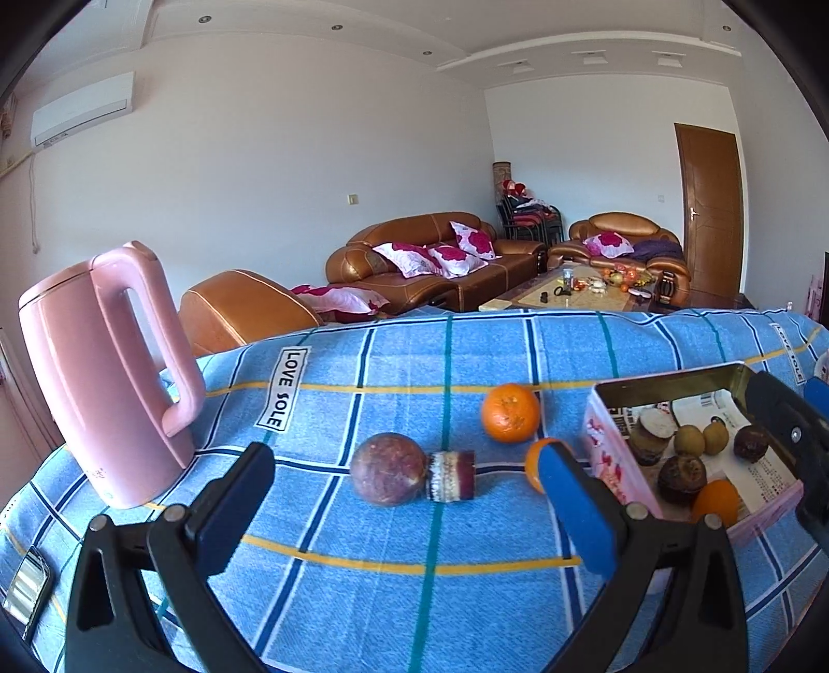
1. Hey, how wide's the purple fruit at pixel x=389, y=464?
About 4.7cm, judging by the image.
